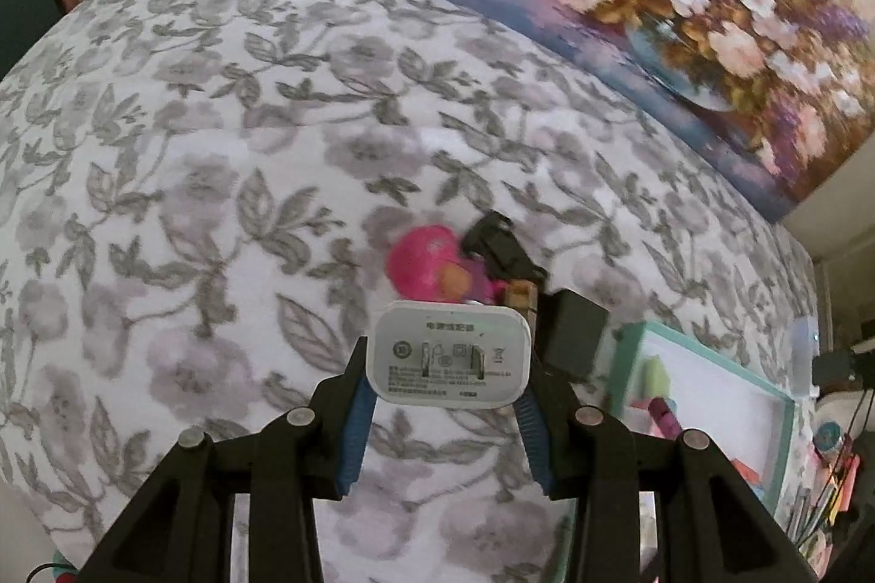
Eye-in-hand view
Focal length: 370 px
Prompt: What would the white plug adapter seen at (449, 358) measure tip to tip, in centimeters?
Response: Best guess, 4 centimeters.

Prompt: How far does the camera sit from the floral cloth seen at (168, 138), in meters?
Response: Somewhere near 0.22 meters.

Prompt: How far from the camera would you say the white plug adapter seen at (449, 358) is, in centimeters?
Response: It's 8 centimeters away.

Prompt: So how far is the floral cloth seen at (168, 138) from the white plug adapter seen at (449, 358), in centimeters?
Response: Close to 28 centimeters.

